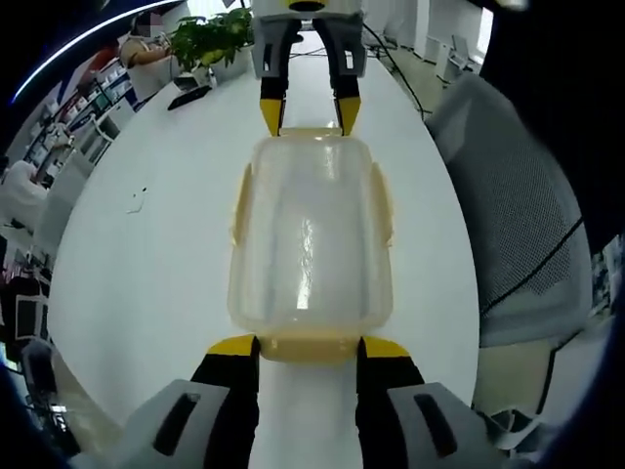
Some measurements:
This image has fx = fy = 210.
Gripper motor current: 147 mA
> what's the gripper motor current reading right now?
The gripper motor current reads 147 mA.
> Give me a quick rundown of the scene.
A translucent plastic container sits on a white table, with yellow-tipped gripper jaws at its near and far ends. There's a leafy green plant toward the back of the table and a mesh-backed chair on the right. The room behind looks like an office or lab with more furniture and people.
> Determine whether the spot at (x=430, y=229) or the spot at (x=426, y=176) is closer to the camera. Answer in a sentence.
That would be the spot at (x=430, y=229).
> The spot at (x=184, y=324) is how far from the camera? Tell me briefly.
21.2 cm, roughly.
> Which has the larger distance to the camera, the desk seen at (x=156, y=254) or the spot at (x=224, y=138)? Answer in a sentence.
The spot at (x=224, y=138) is further away.
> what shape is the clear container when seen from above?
Rectangle with rounded corners
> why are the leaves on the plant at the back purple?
They aren't purple, the plant's leaves are green.
